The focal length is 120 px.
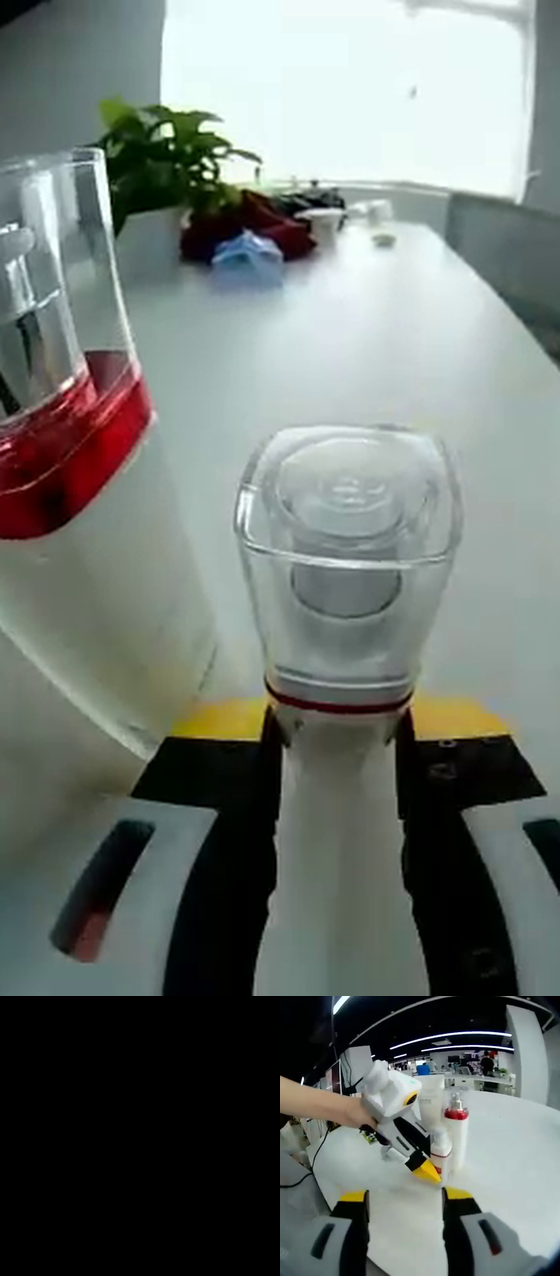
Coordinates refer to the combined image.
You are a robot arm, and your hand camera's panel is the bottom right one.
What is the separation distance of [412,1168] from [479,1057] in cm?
496.9

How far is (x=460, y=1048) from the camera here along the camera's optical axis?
417.0cm

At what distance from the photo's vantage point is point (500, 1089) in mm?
2369

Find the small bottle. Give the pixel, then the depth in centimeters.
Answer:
(443, 1149), 16.7 centimeters

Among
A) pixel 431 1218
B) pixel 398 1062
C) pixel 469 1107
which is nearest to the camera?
pixel 431 1218

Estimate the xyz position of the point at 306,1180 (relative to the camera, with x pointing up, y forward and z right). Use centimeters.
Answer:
(-13.2, 21.8, -31.9)

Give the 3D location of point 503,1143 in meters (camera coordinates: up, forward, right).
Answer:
(-0.022, 0.301, 0.248)

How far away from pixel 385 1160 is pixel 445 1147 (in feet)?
0.609

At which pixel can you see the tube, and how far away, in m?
(430, 1095), 0.204 m

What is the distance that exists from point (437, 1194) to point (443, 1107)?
15.4 centimetres

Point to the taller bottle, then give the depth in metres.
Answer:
[455, 1133], 0.198 metres

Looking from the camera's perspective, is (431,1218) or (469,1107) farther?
(469,1107)

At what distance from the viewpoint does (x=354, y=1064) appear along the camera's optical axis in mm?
3432

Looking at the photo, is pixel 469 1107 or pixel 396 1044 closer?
pixel 469 1107

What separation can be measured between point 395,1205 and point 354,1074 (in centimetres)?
467.4

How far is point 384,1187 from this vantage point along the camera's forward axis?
22.5 centimetres

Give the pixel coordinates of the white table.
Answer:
[523,1147]

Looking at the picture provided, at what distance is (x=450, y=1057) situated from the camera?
4.366 meters

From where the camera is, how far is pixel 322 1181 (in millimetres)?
230

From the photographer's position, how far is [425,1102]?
0.215 metres

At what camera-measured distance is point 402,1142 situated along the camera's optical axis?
0.583 feet
